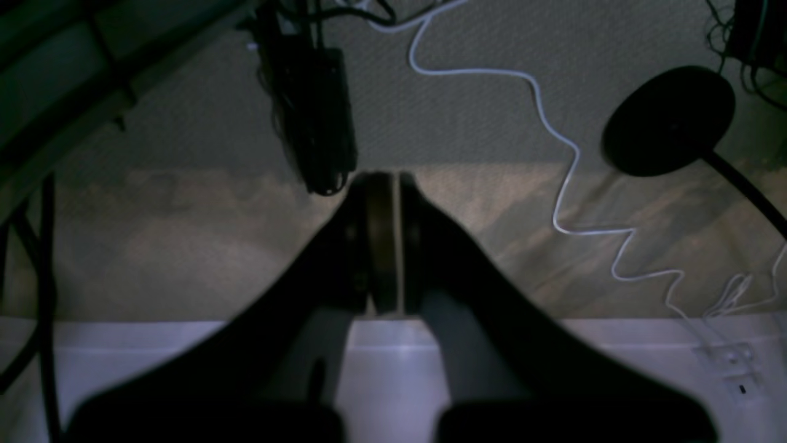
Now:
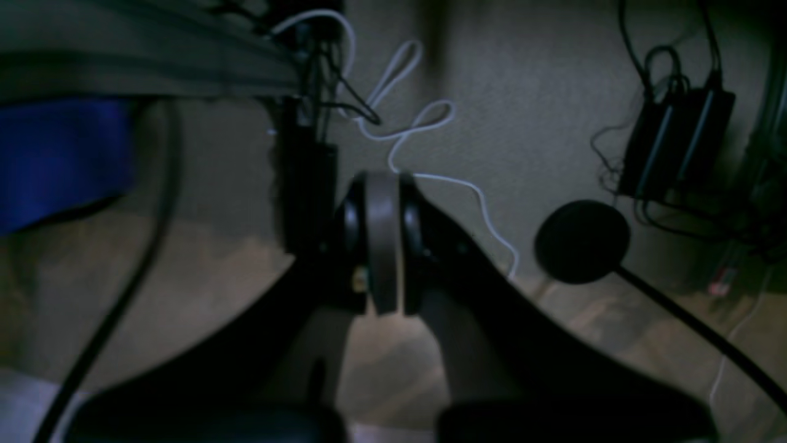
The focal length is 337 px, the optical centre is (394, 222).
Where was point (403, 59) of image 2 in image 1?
out of view
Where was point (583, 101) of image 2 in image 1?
out of view
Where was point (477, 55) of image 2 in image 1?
out of view
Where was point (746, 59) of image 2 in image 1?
out of view
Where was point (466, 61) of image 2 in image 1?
out of view
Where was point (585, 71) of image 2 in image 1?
out of view
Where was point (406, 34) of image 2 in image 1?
out of view
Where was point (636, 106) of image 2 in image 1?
out of view
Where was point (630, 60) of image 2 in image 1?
out of view
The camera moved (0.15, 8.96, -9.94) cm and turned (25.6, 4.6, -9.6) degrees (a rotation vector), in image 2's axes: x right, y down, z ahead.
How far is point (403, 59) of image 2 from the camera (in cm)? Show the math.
In image 1: out of view, so can't triangulate
Depth by eye ≈ 43.0 cm
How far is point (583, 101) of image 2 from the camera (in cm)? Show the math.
In image 1: out of view, so can't triangulate
Depth by eye ≈ 45.5 cm
